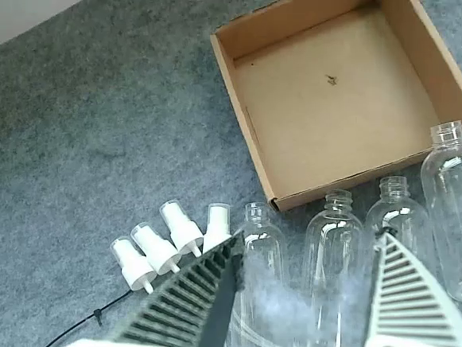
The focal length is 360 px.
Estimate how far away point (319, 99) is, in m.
0.302
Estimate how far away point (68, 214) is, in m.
0.323
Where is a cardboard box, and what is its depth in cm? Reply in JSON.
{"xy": [350, 120], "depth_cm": 29.1}
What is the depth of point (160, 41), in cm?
35.1
